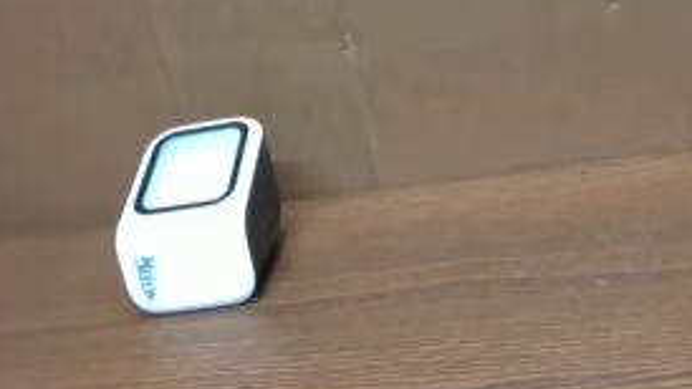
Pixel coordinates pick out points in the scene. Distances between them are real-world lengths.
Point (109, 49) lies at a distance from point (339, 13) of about 20 cm.
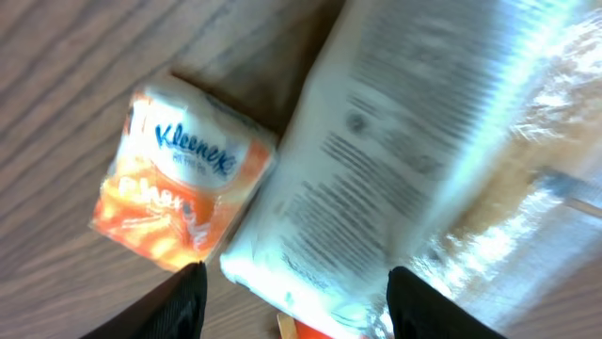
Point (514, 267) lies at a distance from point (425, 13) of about 10 cm.
